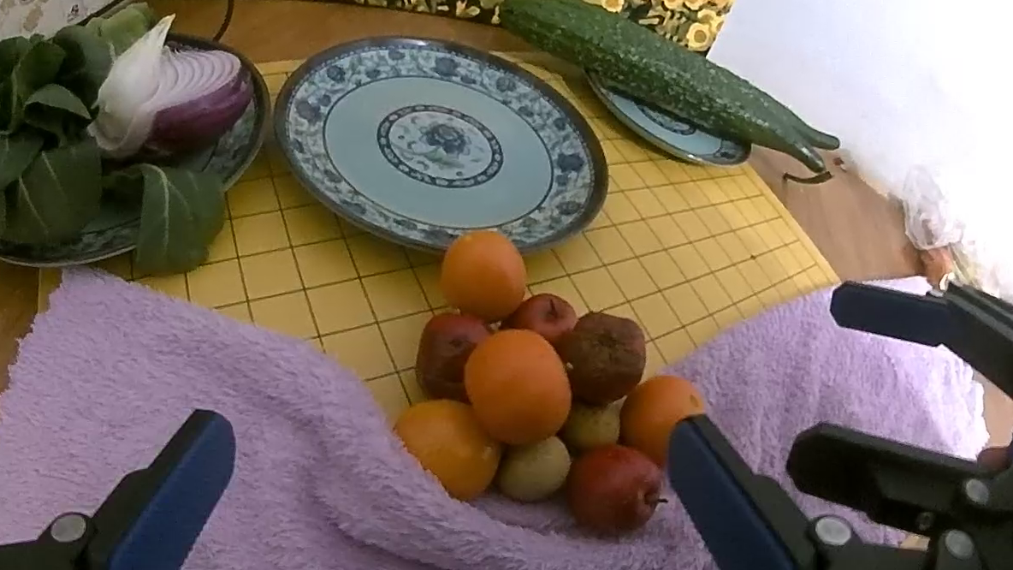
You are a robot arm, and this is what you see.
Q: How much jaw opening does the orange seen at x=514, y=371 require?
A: 2.9 cm.
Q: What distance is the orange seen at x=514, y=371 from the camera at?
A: 14.4 cm.
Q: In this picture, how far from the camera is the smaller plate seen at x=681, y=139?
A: 35.1 cm.
